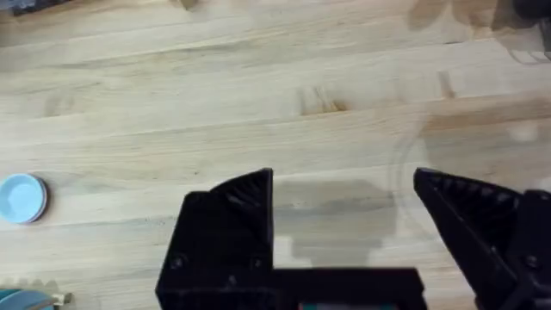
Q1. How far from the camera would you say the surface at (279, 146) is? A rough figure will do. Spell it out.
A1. Twenty inches

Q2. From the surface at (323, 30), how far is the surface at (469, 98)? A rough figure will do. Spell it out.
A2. Ten inches

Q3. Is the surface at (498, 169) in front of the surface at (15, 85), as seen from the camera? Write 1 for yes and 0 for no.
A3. 1

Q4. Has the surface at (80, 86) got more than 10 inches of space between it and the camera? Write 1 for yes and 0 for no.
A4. 1

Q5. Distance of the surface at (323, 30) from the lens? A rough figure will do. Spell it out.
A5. Twenty-one inches

